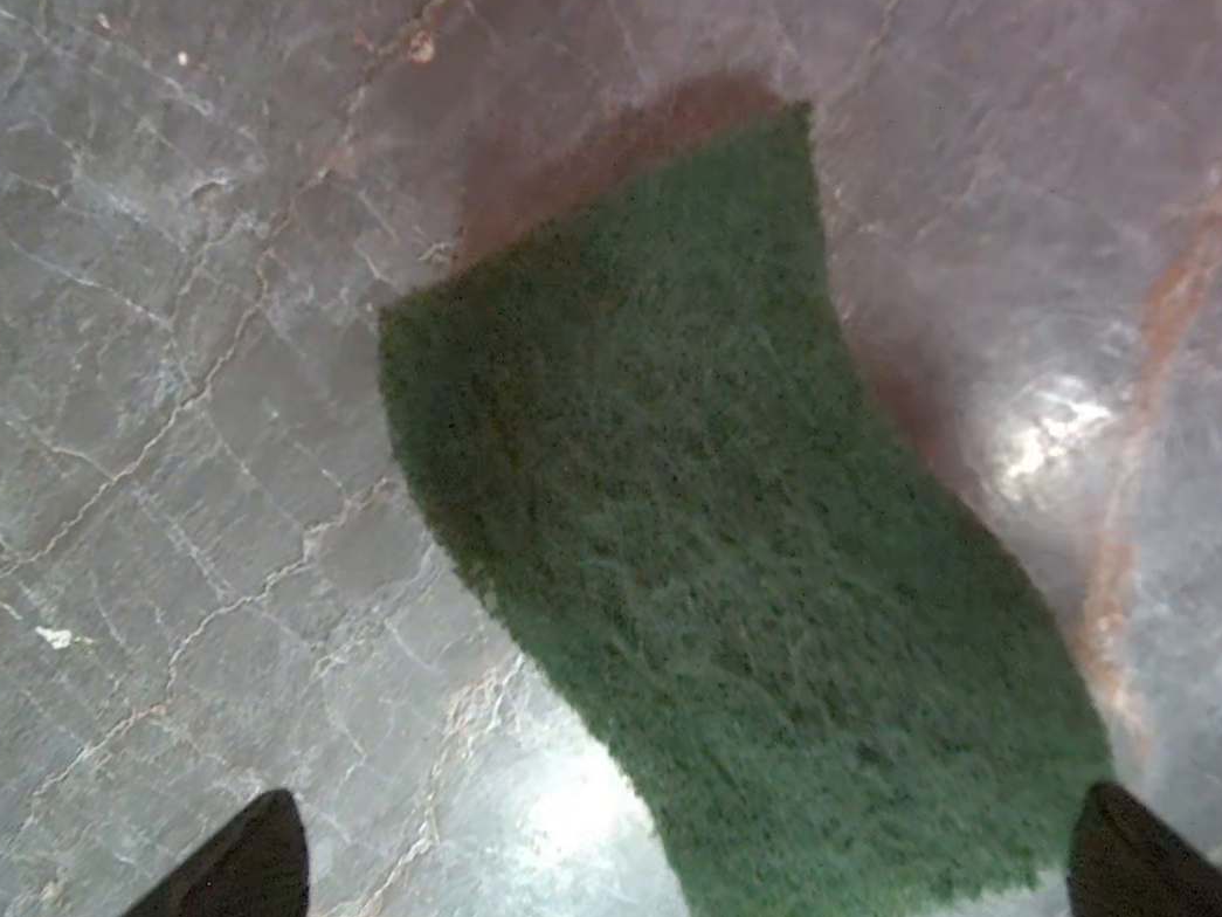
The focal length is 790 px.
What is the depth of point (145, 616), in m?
0.150
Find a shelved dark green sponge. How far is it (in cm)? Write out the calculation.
Position in the image: (781, 621)
Edges: (543, 671), (935, 482)
Apparent size = sqrt((935 - 543)**2 + (671 - 482)**2) = 435 px
Actual size ~ 6.1 cm
Distance from the camera = focal length * actual size / apparent size = 790 * 6.1 / 435 = 11.1 cm
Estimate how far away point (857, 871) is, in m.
0.119
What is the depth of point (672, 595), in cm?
11.4
